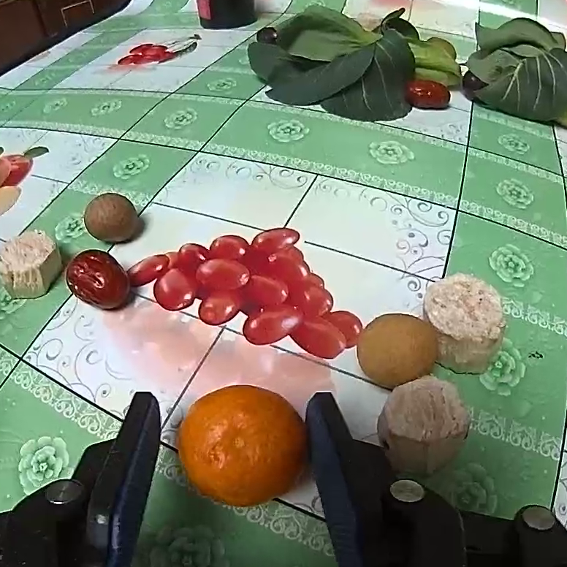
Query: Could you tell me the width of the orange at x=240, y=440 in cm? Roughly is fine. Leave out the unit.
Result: 3
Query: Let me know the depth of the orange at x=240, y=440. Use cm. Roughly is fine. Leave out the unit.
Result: 10
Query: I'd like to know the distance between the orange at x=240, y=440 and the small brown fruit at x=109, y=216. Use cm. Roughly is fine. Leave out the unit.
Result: 12
